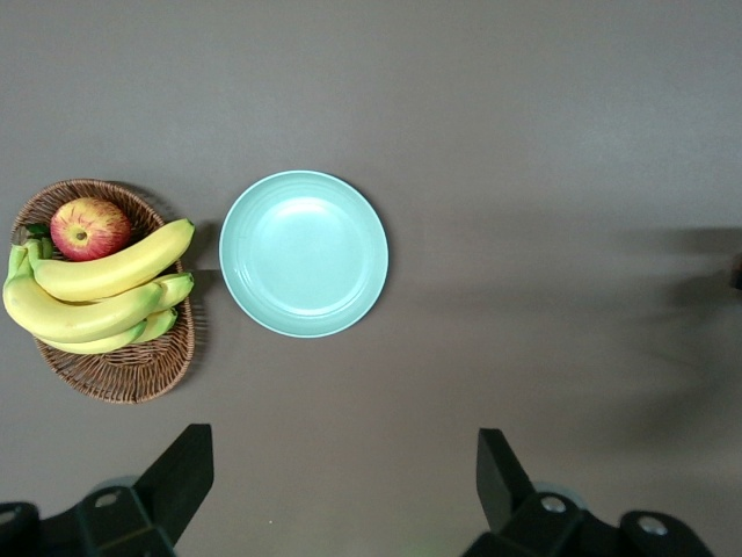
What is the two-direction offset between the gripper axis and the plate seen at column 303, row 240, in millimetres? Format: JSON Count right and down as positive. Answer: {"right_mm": -76, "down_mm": -80}
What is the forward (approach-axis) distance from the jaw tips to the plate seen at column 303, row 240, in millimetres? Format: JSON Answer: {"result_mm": 384}
